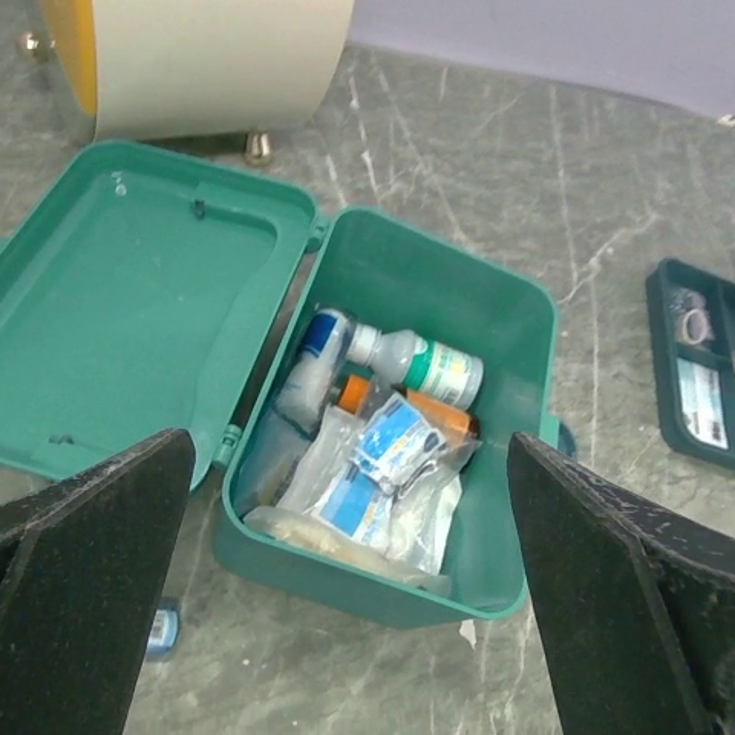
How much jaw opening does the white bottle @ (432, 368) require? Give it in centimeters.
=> It measures about 3.7 cm.
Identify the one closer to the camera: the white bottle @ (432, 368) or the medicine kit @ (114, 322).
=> Closer: the medicine kit
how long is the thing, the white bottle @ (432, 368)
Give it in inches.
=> Looks like 3.9 in.
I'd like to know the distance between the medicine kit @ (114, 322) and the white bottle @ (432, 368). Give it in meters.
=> Around 0.213 m, point to point.
